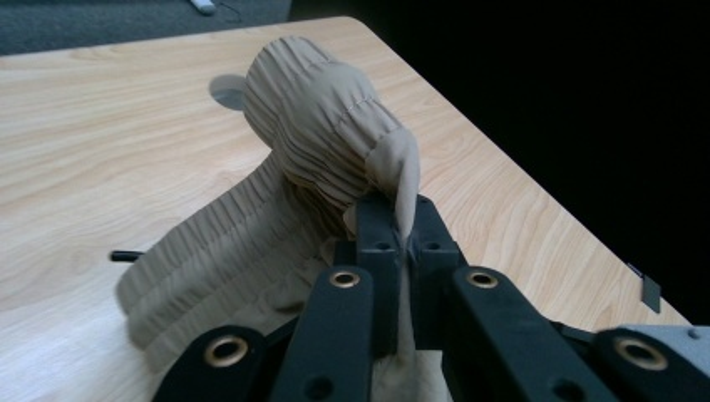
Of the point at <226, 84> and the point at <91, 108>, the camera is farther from the point at <226, 84>.
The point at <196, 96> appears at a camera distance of 315 mm.
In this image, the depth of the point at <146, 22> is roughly 1266 mm.
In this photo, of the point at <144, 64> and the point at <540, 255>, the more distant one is the point at <540, 255>.
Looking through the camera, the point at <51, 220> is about 215 mm away.
